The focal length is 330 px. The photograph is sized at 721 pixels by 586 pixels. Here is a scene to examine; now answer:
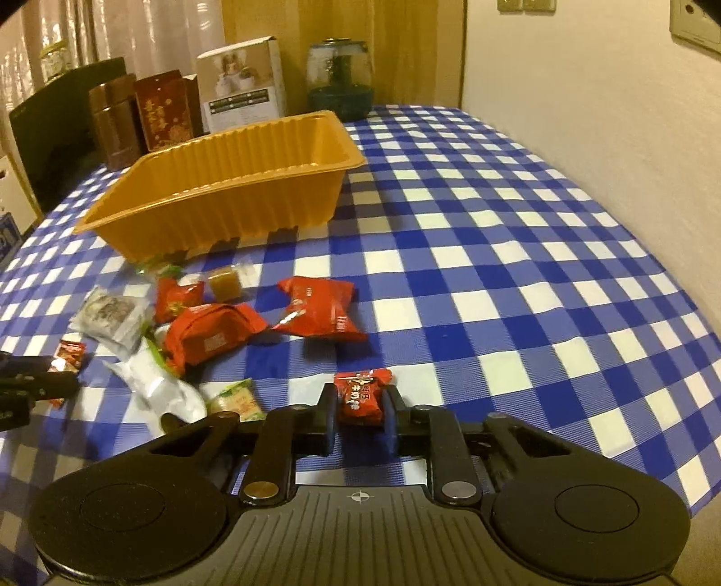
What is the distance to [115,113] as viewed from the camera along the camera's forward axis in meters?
0.440

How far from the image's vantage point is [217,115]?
0.489m

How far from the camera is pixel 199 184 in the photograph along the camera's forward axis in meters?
0.393

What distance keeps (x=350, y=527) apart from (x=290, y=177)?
0.249 metres

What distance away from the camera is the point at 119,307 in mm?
208

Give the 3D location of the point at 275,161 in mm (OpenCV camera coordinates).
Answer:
(-110, -194, 400)

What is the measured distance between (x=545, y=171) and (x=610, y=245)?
0.174m

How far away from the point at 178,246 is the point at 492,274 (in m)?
0.277

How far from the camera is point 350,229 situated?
0.296 m

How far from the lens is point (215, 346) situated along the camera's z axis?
18.8cm

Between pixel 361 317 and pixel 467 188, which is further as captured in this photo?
pixel 467 188

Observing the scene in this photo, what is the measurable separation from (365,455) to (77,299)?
309 mm

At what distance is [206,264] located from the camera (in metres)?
0.269

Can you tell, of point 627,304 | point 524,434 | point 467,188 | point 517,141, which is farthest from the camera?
point 517,141

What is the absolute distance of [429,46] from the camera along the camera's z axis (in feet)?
1.810

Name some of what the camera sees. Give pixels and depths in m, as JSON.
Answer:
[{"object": "small bright red candy packet", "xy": [362, 395], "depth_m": 0.147}]

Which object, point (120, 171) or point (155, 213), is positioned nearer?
point (155, 213)

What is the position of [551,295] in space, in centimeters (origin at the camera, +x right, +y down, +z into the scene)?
(14.5, -1.2, 22.6)
